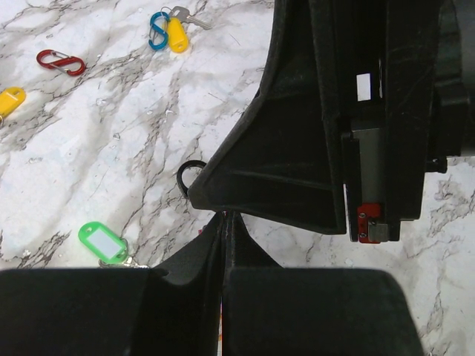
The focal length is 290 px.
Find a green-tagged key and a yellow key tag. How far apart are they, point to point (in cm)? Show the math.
Green-tagged key: at (106, 245), depth ≈ 25.3 cm
Yellow key tag: at (177, 36), depth ≈ 32.9 cm
Difference across the image ≈ 22.5 cm
Depth difference = 32.9 − 25.3 = 7.6 cm
Straight-line distance = √(difference across the image² + depth difference²) = √(22.5² + 7.6²) = 23.7 cm
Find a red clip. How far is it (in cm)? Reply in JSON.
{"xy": [67, 59], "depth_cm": 31.1}
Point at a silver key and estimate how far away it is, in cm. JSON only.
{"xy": [180, 12], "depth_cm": 34.7}
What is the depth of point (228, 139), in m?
0.124
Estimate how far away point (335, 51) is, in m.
0.078
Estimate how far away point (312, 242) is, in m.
0.273
